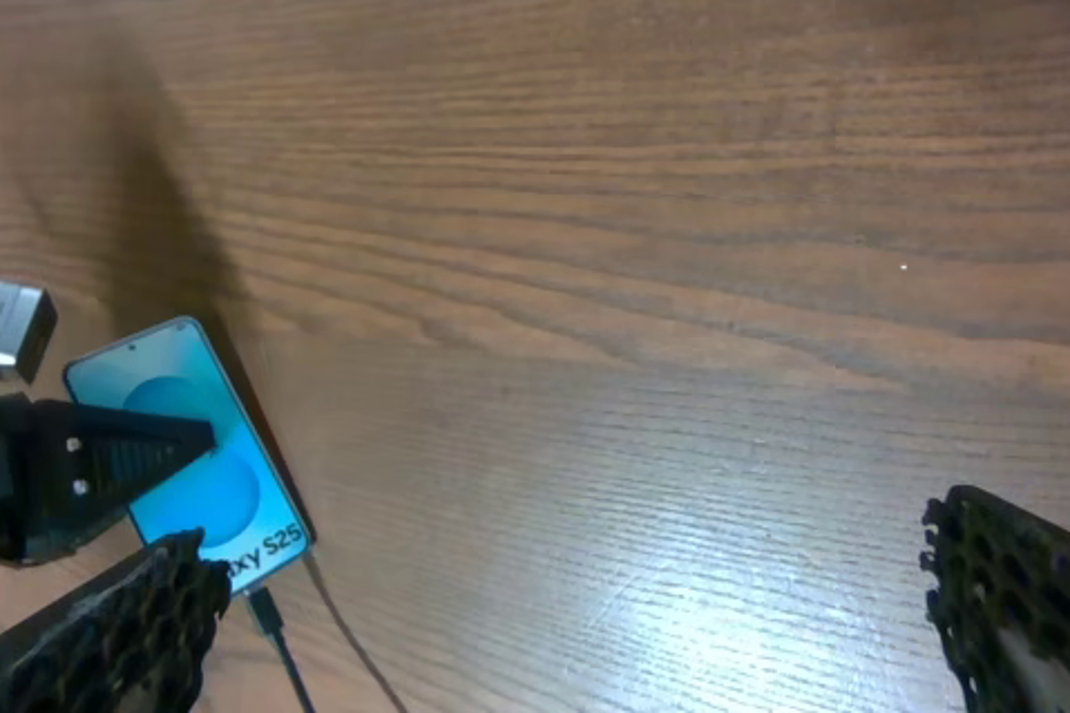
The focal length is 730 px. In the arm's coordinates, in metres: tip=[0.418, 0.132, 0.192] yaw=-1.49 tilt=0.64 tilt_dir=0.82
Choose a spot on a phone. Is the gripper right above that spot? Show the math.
Phone: pixel (155, 374)
Going straight down, the gripper lands at: (782, 414)
Gap right in the picture ≈ -0.308 m
Gap up in the picture ≈ 0.007 m
Picture right, in the arm's axes = (cos(yaw), sin(yaw)) = (cos(-1.49), sin(-1.49)) = (0.081, -0.997)
Picture up, in the arm's axes = (-sin(yaw), cos(yaw)) = (0.997, 0.081)
Move = gap right × picture right + gap up × picture up = -0.308 × (0.081, -0.997) + 0.007 × (0.997, 0.081) = (-0.018, 0.308) m
New position = tip + move = (0.418, 0.132) + (-0.018, 0.308) = (0.400, 0.440) m
Length of the move = √((-0.018)² + 0.308²) = 0.309 m
Lined up (within 0.02 m)? 0.309 ≥ 0.02, so no
